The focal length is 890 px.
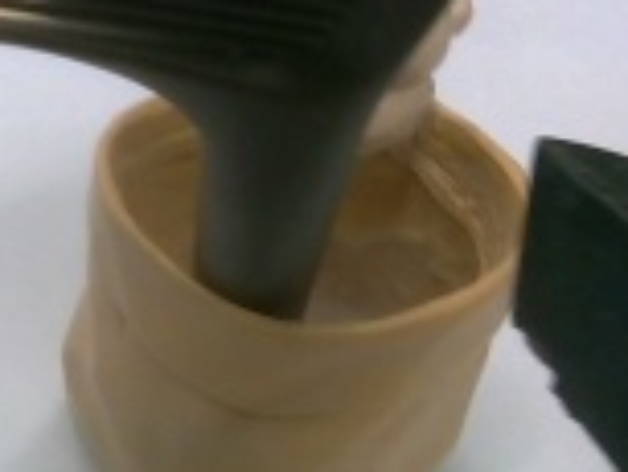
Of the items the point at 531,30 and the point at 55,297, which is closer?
the point at 55,297

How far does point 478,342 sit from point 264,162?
6.4 cm

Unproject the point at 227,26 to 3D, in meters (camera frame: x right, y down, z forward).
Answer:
(-0.008, -0.020, 0.084)

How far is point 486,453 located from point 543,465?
0.52 inches

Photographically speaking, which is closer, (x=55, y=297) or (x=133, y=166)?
(x=133, y=166)

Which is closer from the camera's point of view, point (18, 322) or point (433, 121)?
point (433, 121)

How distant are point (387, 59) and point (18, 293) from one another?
0.151 m

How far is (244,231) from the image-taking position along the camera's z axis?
120 millimetres

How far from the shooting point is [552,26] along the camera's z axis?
0.391 m

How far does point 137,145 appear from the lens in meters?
0.156

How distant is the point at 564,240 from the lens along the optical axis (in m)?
0.098

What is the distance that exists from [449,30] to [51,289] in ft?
0.377

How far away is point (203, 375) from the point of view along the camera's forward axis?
0.135 metres

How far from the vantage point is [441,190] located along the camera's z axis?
0.179 m

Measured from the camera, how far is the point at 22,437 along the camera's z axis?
0.187m

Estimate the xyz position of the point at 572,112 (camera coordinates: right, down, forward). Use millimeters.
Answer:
(91, -46, 344)

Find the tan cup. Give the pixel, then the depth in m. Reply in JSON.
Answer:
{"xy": [277, 346], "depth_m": 0.128}

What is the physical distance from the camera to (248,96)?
0.308 feet
